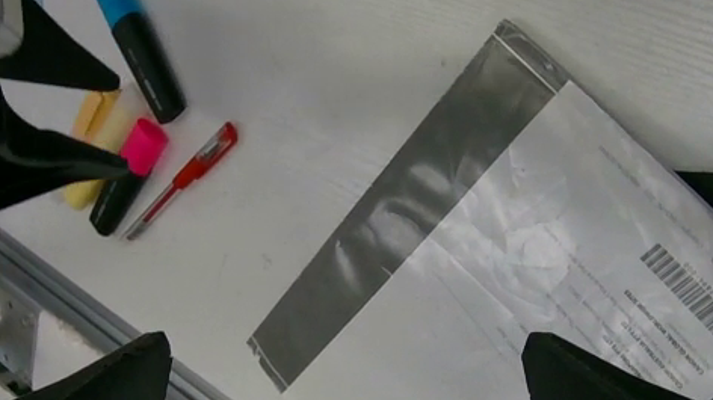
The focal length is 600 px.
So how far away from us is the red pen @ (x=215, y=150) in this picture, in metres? 0.39 metres
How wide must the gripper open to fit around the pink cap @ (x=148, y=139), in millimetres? 26 millimetres
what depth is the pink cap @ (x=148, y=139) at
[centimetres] 41 centimetres
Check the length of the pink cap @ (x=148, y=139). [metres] 0.04 metres
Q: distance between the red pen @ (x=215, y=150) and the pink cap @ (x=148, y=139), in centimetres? 6 centimetres
